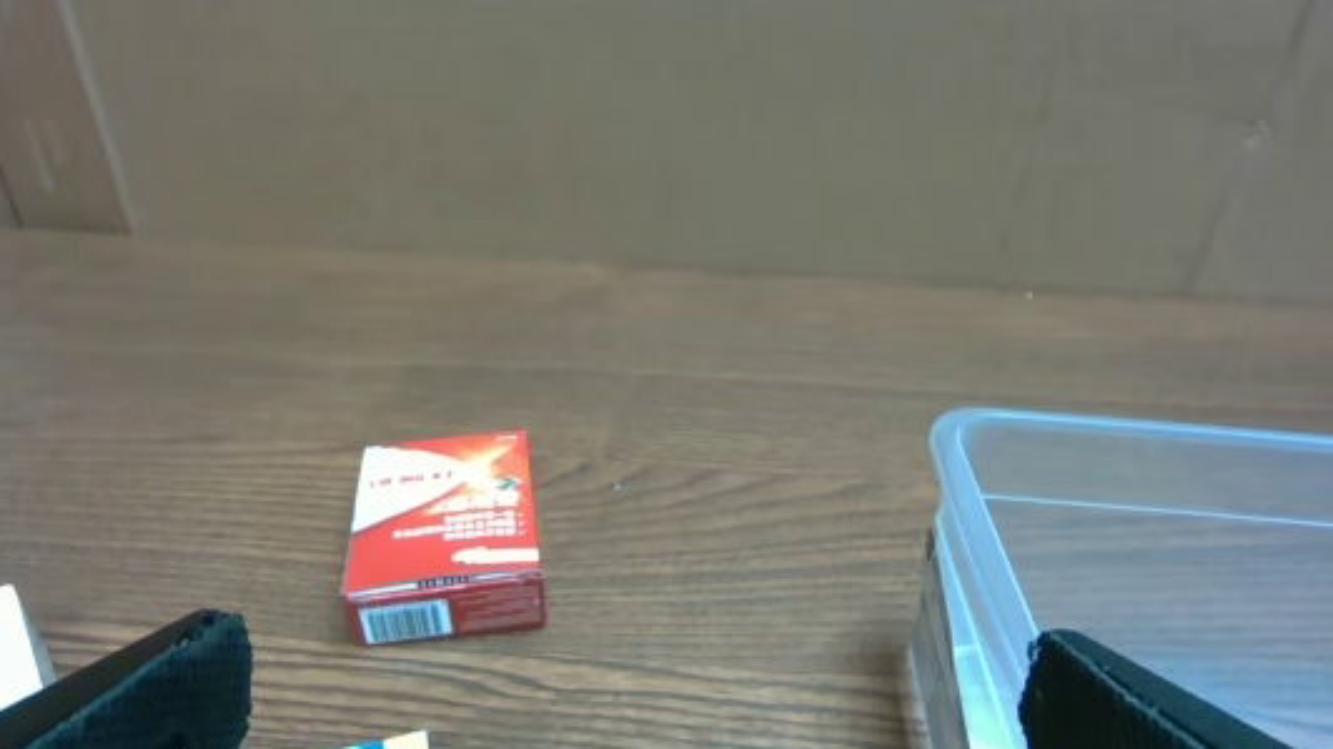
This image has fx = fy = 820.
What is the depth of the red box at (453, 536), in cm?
30.5
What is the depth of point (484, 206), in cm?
60.6
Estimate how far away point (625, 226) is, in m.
0.608
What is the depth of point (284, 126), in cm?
58.5
